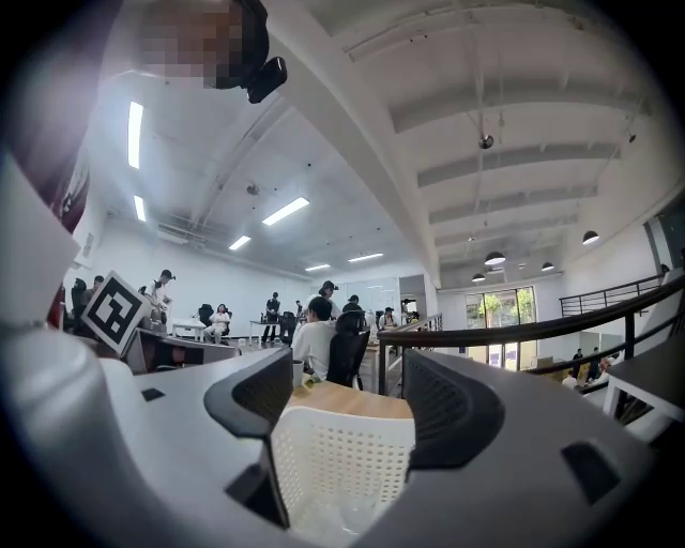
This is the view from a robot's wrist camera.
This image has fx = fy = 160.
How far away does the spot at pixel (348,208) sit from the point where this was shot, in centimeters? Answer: 389.3 centimeters
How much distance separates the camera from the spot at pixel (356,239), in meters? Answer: 5.552 meters
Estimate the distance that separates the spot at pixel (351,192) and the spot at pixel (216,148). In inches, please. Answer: 106.5 inches
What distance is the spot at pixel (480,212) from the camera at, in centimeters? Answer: 331.7 centimeters
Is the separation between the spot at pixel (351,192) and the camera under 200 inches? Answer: yes
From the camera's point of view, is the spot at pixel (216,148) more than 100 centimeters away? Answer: yes
